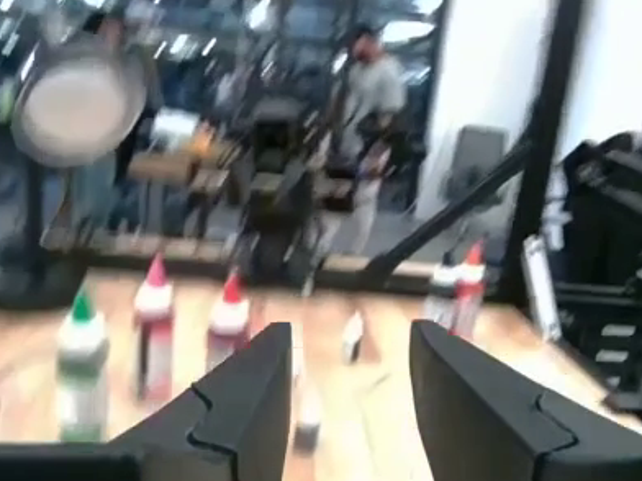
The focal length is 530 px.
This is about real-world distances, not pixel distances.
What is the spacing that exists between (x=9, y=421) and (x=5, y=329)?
182mm

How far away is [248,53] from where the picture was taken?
376.8 centimetres

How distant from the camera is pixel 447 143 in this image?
459.1 centimetres

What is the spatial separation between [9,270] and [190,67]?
3227 millimetres

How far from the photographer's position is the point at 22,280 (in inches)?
24.35

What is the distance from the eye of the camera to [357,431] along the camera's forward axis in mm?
446

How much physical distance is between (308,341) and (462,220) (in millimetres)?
390

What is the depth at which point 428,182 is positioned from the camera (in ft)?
15.312

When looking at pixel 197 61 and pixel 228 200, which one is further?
pixel 197 61

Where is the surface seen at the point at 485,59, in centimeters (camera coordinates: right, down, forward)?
(136.0, -149.9, 446.2)

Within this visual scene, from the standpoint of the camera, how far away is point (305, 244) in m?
0.772

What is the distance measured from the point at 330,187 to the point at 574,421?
0.545 meters

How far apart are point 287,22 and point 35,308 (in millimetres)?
3687

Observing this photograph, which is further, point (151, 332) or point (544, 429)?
point (151, 332)

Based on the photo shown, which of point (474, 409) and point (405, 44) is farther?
point (405, 44)

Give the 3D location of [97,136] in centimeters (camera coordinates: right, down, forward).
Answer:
(-23.7, -11.0, 55.7)

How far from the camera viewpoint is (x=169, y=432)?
2.42 inches

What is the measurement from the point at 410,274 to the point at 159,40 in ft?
11.362

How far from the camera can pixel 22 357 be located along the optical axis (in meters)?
0.499

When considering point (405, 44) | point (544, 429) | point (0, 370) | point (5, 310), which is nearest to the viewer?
point (544, 429)

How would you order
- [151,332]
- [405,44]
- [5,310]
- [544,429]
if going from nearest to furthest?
1. [544,429]
2. [151,332]
3. [5,310]
4. [405,44]

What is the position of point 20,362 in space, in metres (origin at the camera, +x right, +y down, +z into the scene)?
(-0.285, 0.116, 0.489)

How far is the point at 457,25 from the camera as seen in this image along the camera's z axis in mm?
4386
